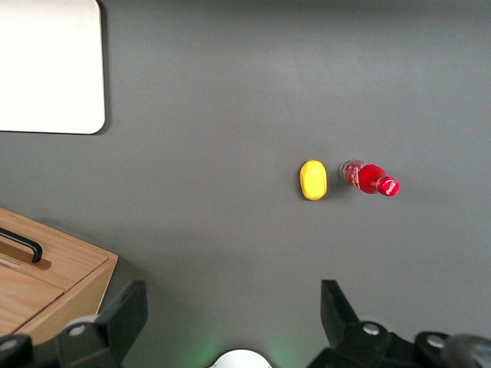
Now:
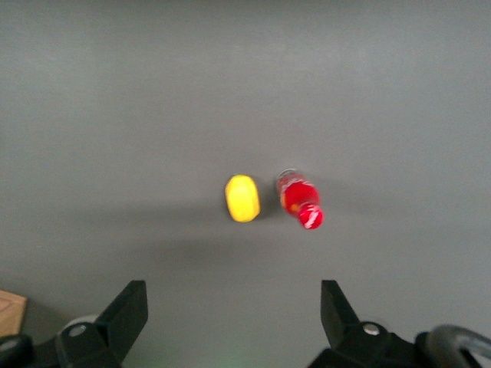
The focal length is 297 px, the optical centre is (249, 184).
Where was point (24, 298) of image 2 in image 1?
[116, 256]
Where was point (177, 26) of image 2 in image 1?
[273, 37]
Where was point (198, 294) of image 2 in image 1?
[264, 262]
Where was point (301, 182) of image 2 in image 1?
[373, 164]
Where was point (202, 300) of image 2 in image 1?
[267, 267]
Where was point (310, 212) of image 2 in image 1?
[389, 183]
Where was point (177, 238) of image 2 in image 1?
[253, 212]
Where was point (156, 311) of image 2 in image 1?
[226, 275]
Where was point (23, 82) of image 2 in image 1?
[143, 74]
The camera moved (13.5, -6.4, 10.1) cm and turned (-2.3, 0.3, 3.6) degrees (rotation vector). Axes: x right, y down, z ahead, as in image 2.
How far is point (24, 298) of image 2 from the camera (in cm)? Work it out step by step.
In image 1: (116, 256)
Lens distortion: small
Corrected for the turn = (116, 256) rotated by (2.3, -0.3, -3.6) degrees = (120, 252)
Disparity in x = 120 - 24 = 96 px
Pixels from centre = 120 - 249 = -129 px
Depth = (focal length * move right - pixels from centre * move ahead) / disparity = (297 * 13.5 - (-129) * 10.1) / 96 = (4009.5 - (-1302.9)) / 96 = 5312.4 / 96 = 55.3 cm
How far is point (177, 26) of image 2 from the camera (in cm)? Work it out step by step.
In image 1: (273, 37)
Lens distortion: small
Corrected for the turn = (273, 37) rotated by (2.3, -0.3, -3.6) degrees = (262, 21)
Disparity in x = 262 - 177 = 85 px
Pixels from centre = 262 - 249 = 13 px
Depth = (focal length * move right - pixels from centre * move ahead) / disparity = (297 * 13.5 - 13 * 10.1) / 85 = (4009.5 - 131.3) / 85 = 3878.2 / 85 = 45.6 cm
